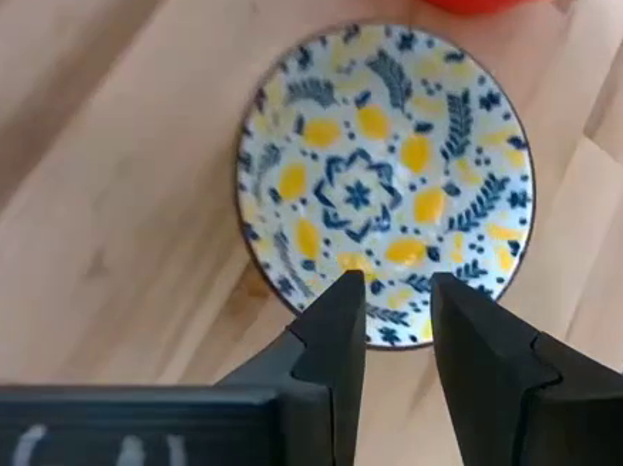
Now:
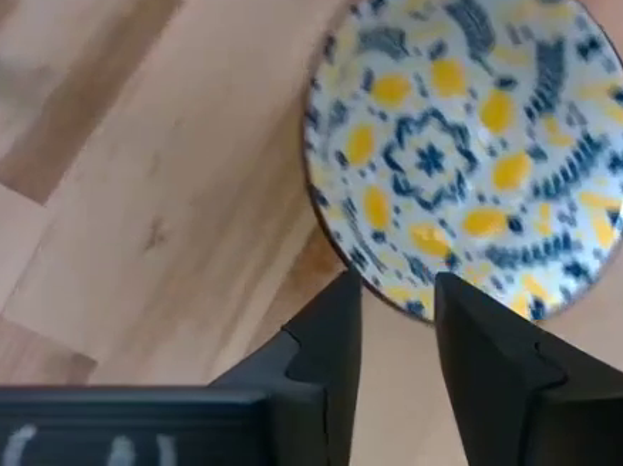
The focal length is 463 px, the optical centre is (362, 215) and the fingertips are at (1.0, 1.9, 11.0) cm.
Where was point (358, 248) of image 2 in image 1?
[287, 277]
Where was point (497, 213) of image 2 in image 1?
[416, 243]
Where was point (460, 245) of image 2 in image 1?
[383, 272]
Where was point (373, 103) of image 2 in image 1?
[304, 144]
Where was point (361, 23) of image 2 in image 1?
[290, 77]
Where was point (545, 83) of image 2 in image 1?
[456, 128]
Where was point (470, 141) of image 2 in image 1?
[393, 178]
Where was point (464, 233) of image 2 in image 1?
[388, 261]
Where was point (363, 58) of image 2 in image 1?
[295, 106]
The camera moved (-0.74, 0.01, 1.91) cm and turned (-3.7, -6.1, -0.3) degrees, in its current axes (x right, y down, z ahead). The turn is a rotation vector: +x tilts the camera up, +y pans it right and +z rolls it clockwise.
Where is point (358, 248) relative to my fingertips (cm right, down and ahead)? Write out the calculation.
Same point in image 1: (287, 277)
Lens distortion: small
Without the rotation = (287, 277) rotated by (3.7, 6.1, 0.3) degrees = (337, 246)
Shift in x = 337 - 358 = -21 px
Pixels from centre = 337 - 362 = -25 px
Depth = (focal length × move right - pixels from centre × move ahead) / shift = (463 × (-0.74) - (-25) × 1.91) / (-21) = (-342.62 - (-47.75)) / (-21) = -294.87 / (-21) = 14.0 cm
Right of the camera = (x - centre x) × depth / focal length = (358 - 362) × 14.0 / 463 = -0.1 cm
Down from the camera = (y - centre y) × depth / focal length = (248 - 215) × 14.0 / 463 = 1.0 cm
Offset = (right, down, depth) - fingertips = (-0.1, 1.0, 14.0) - (1.0, 1.9, 11.0) = (-1.1, -0.9, 3.0) cm
Between the fingers? no
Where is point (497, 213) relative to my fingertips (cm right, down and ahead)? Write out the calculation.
Same point in image 1: (416, 243)
Lens distortion: small
Without the rotation = (416, 243) rotated by (3.7, 6.1, 0.3) degrees = (467, 214)
Shift in x = 467 - 497 = -30 px
Pixels from centre = 467 - 362 = 105 px
Depth = (focal length × move right - pixels from centre × move ahead) / shift = (463 × (-0.74) - 105 × 1.91) / (-30) = (-342.62 - 200.55) / (-30) = -543.17 / (-30) = 18.1 cm
Right of the camera = (x - centre x) × depth / focal length = (497 - 362) × 18.1 / 463 = 5.3 cm
Down from the camera = (y - centre y) × depth / focal length = (213 - 215) × 18.1 / 463 = -0.1 cm
Offset = (right, down, depth) - fingertips = (5.3, -0.1, 18.1) - (1.0, 1.9, 11.0) = (4.3, -2.0, 7.1) cm
Between the fingers? no
